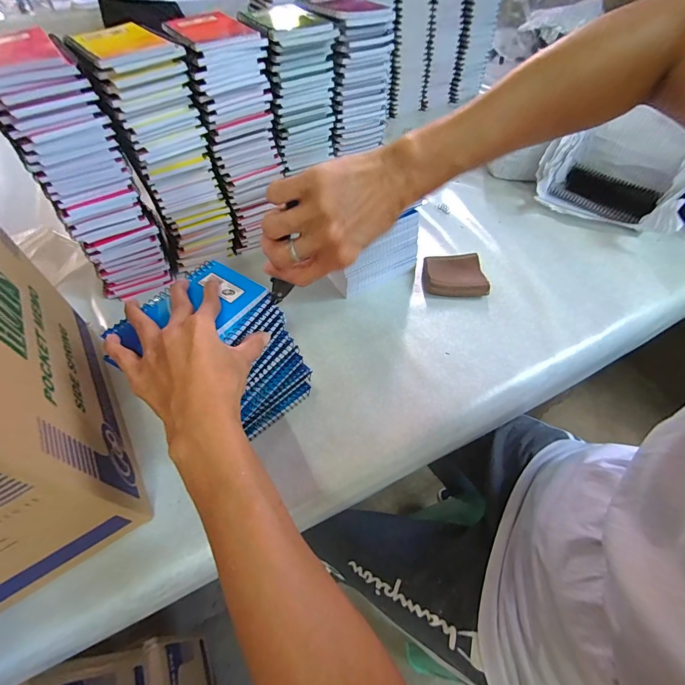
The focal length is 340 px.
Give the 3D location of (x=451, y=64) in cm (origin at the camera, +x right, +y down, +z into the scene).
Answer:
(29.0, -73.6, 90.5)

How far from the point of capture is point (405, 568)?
1.537 ft

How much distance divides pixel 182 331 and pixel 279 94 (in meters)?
0.39

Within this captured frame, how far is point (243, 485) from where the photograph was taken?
207mm

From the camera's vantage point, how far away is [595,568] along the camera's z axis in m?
0.32

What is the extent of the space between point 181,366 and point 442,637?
448 mm

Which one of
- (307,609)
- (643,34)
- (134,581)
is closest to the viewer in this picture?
(307,609)

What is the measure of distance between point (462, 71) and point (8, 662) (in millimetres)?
1334

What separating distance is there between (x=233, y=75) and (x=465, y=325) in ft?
1.44

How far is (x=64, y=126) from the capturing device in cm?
36.9

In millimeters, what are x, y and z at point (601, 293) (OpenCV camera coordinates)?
(395, -74, 521)

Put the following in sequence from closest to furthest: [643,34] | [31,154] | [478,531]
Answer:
[643,34], [31,154], [478,531]

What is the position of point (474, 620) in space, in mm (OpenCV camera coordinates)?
(156, 328, 403)

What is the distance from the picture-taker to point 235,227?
0.56 meters

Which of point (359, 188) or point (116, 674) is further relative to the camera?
point (116, 674)

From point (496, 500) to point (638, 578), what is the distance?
0.27m

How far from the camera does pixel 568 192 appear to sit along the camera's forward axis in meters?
0.69

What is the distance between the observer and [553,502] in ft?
1.27

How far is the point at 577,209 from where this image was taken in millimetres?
648

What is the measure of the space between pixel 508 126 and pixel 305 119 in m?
0.35

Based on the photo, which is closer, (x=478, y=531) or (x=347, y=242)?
(x=347, y=242)

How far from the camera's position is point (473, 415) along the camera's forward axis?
41.3 cm

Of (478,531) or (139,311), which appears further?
(478,531)
